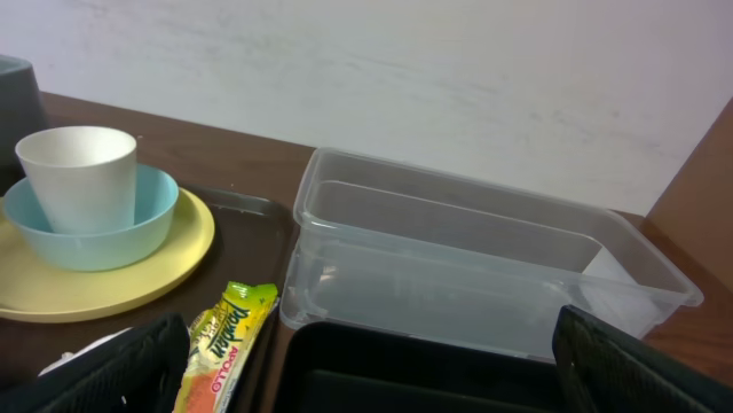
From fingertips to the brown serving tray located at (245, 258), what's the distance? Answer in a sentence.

The brown serving tray is located 274 mm from the end effector's fingertips.

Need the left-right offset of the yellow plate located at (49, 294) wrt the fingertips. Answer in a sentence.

The lateral move that lines the hand up with the yellow plate is 229 mm to the left.

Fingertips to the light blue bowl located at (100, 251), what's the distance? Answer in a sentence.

The distance separating the light blue bowl from the fingertips is 265 mm.

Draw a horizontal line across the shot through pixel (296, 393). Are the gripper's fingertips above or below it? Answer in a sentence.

In the shot, the gripper's fingertips are above pixel (296, 393).

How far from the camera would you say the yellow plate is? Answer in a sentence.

The camera sees the yellow plate at a depth of 267 mm.

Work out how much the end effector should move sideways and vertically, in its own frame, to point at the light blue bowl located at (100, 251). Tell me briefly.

Move 197 mm to the left and 74 mm down.

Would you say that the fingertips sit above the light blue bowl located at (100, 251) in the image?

No.

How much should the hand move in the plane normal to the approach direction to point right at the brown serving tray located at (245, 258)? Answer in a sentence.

Move the gripper 111 mm to the left and 118 mm down.

